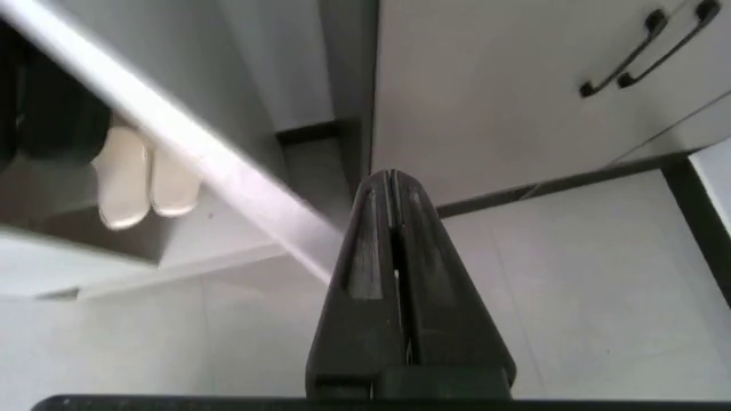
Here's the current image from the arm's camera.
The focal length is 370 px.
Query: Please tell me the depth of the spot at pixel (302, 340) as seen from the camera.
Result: It's roughly 935 millimetres from the lens.
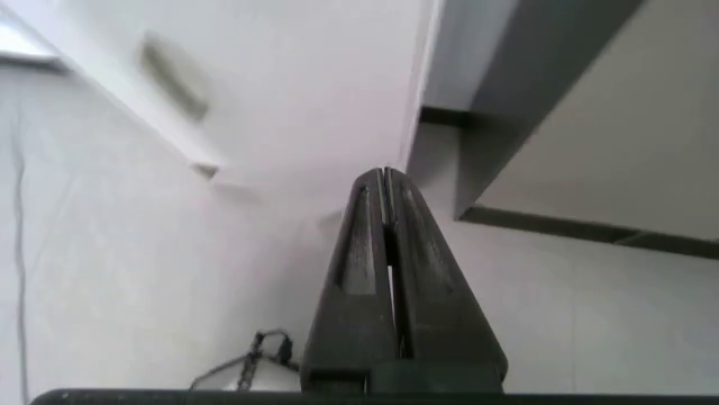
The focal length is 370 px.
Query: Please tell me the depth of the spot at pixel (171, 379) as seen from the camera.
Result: It's roughly 969 millimetres from the lens.
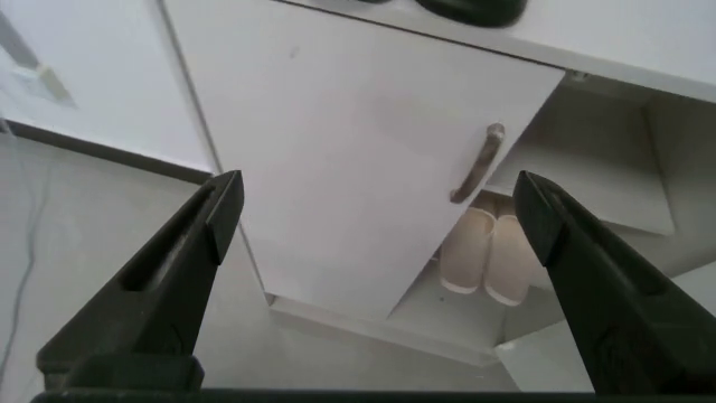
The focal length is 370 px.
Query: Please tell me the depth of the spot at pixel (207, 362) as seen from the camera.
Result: It's roughly 768 millimetres from the lens.
